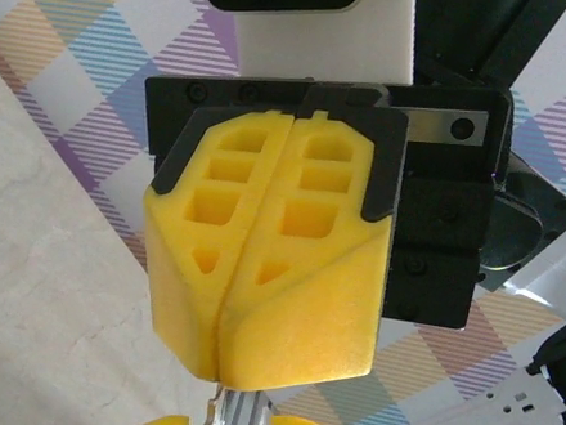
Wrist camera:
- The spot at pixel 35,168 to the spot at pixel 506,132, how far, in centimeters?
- Straight line: 56.5 cm.
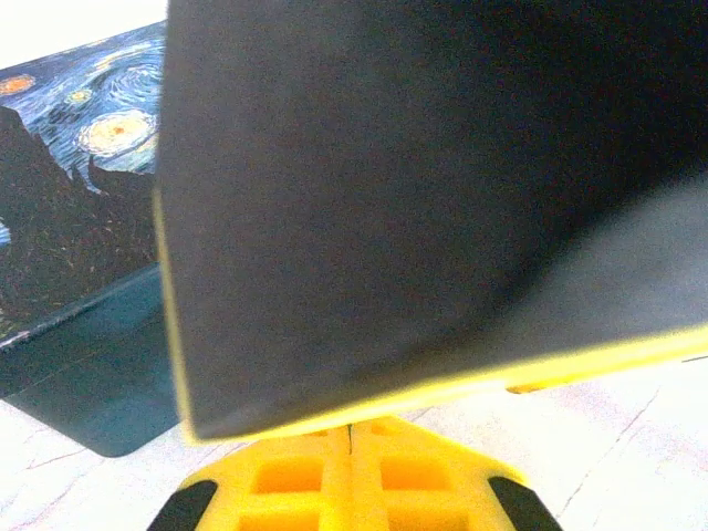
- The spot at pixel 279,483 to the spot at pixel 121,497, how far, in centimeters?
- Straight line: 9.7 cm.
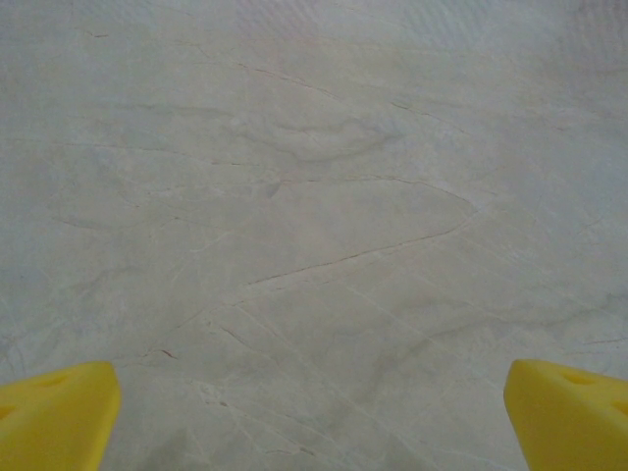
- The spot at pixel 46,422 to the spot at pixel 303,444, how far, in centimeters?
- Straight line: 8.2 cm.
